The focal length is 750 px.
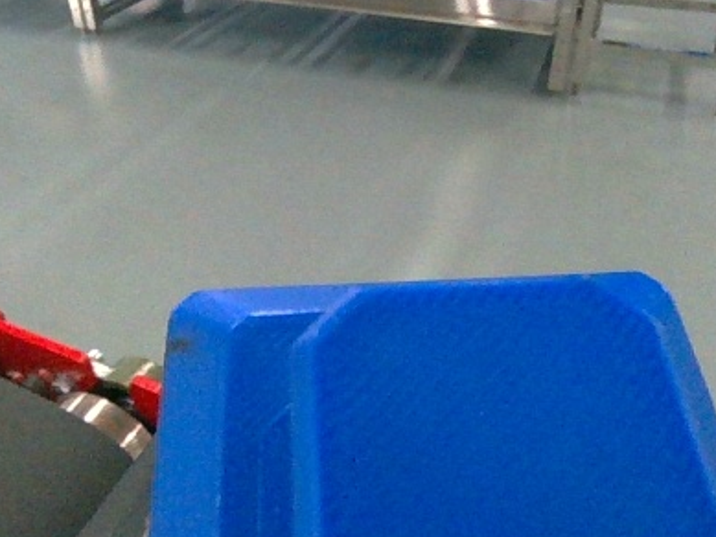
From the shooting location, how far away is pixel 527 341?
6.7 centimetres

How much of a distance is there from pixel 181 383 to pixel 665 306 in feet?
0.148

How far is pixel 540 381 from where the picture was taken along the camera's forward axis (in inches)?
2.59

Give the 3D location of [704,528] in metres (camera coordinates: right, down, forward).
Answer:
(0.028, 0.021, 0.061)

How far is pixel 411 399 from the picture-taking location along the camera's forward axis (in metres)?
0.063

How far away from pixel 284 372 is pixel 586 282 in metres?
0.029

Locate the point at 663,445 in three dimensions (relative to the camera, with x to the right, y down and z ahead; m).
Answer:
(0.026, 0.015, 0.064)

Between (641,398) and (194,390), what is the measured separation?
39 mm

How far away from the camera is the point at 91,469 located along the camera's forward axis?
1.326ft

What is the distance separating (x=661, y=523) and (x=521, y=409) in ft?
0.046

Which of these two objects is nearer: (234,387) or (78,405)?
(234,387)

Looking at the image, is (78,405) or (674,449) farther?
(78,405)

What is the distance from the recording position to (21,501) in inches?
14.90

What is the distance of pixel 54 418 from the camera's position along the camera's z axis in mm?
418

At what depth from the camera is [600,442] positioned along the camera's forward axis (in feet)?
0.210

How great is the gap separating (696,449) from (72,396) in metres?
0.430

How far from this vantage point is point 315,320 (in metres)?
0.065

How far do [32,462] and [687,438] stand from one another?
39.8cm

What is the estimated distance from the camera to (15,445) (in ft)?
1.313

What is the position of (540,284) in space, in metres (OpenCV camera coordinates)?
(0.017, 0.001, 0.069)
